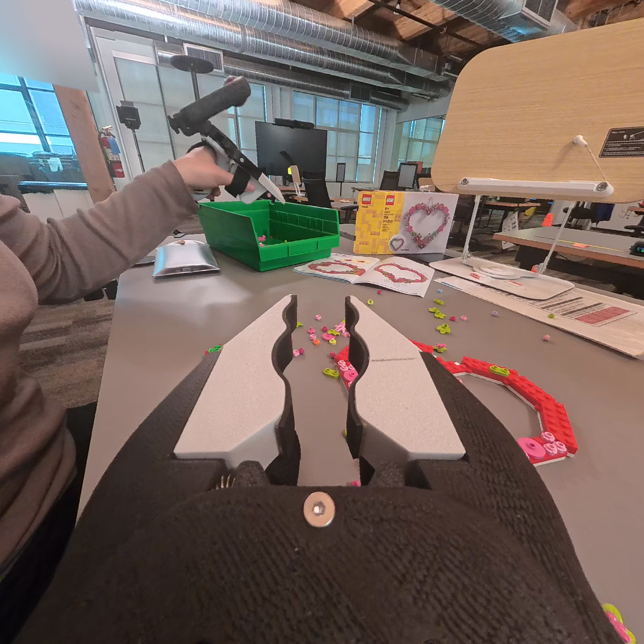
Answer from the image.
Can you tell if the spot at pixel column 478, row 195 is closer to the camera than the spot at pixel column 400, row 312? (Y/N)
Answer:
N
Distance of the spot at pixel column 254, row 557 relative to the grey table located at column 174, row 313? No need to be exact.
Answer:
374 mm
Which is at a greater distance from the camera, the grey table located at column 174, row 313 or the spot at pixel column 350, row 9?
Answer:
the spot at pixel column 350, row 9
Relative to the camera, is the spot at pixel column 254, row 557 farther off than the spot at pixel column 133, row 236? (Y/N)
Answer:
N
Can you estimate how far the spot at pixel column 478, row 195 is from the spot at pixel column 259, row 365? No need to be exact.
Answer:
605 mm
